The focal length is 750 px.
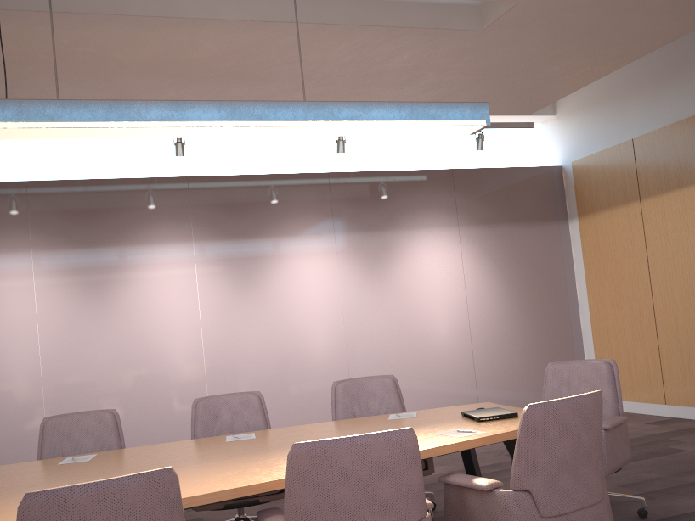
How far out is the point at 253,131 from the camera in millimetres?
3956

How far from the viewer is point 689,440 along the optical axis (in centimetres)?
667

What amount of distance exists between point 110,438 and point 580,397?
3.03 m

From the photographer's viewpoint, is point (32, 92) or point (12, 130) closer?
point (12, 130)

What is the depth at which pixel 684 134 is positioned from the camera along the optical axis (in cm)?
763

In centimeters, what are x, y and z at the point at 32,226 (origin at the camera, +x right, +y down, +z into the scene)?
(-305, -32, 729)

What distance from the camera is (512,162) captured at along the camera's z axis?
9648 millimetres

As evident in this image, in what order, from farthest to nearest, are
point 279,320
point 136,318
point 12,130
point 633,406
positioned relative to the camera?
point 633,406 > point 279,320 > point 136,318 > point 12,130

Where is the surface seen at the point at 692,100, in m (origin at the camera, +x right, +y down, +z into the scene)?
(3.41, -1.58, 7.52)

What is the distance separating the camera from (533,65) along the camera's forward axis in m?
5.60

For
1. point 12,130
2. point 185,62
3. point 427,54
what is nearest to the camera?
point 12,130

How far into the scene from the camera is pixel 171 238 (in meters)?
7.73

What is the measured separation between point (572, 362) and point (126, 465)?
286cm

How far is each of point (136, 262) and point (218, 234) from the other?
89 cm

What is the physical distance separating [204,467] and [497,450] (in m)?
4.28

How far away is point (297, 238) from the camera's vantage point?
8.21m

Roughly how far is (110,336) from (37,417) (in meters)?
1.00

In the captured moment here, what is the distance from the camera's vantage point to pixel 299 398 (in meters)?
8.01

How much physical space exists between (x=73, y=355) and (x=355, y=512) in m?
5.35

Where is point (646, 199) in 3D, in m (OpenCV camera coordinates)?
(3.22, -0.65, 8.17)

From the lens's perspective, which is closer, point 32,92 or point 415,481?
point 415,481

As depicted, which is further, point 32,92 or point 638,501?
point 32,92

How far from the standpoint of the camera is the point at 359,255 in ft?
27.7
